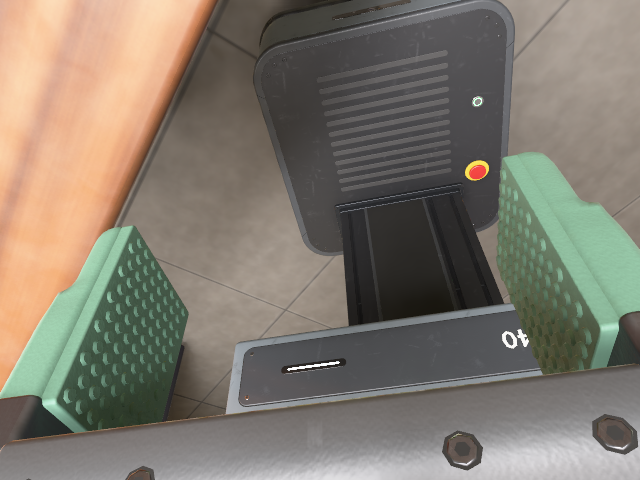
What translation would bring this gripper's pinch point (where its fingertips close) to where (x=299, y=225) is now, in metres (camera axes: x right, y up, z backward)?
(-0.047, 0.034, -0.922)

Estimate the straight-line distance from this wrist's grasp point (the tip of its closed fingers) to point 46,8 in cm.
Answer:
26.1

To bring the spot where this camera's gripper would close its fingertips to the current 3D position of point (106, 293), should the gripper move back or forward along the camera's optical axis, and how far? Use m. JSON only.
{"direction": "back", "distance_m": 0.024}

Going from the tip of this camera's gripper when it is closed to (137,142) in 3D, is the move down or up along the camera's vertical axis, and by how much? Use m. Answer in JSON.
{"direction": "up", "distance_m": 0.072}

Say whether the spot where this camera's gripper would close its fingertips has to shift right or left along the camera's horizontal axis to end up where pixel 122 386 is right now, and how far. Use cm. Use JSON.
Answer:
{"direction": "left", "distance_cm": 4.6}

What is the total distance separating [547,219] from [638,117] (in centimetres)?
133.7

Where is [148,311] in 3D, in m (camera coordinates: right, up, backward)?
(-0.046, -0.019, -0.125)

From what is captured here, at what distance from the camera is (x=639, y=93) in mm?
1121

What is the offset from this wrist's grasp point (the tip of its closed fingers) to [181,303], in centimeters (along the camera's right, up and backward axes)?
(-4.3, -1.8, -1.2)

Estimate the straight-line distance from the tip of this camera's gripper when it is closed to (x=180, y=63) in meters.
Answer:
0.226

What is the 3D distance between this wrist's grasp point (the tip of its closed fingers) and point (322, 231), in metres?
0.933

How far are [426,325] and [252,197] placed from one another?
3.191ft

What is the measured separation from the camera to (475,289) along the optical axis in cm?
77.9

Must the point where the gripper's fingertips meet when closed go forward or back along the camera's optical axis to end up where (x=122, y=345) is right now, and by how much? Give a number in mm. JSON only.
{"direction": "back", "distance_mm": 22}

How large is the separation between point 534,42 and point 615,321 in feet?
3.766

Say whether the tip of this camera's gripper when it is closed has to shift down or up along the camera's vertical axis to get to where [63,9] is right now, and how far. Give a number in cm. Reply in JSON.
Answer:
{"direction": "up", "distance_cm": 13.9}

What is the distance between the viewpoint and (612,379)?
0.060 meters

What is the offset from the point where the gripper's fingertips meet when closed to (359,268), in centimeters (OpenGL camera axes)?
(7.2, -5.2, -74.0)

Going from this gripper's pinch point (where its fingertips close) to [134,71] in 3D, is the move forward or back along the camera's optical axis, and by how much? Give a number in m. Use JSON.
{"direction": "forward", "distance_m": 0.173}

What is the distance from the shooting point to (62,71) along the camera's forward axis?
0.304 meters
